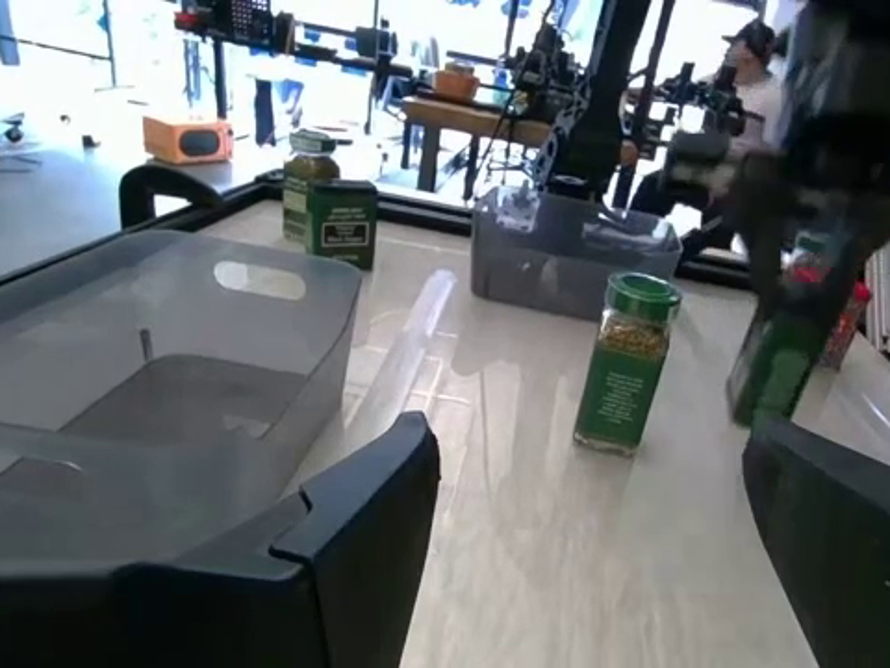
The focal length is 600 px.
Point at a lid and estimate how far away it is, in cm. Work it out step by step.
Position in the image: (642, 295)
Edge pixels: (609, 286), (676, 306)
Size in pixels = √((676 − 609)² + (306 − 286)²) = 70 px
Physical size ≈ 4.4 cm
Depth = focal length × physical size ÷ size in pixels = 600 × 4.4 ÷ 70 = 37.7 cm
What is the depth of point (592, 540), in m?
0.33
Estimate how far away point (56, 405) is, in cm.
35.1
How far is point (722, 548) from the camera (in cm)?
33.9
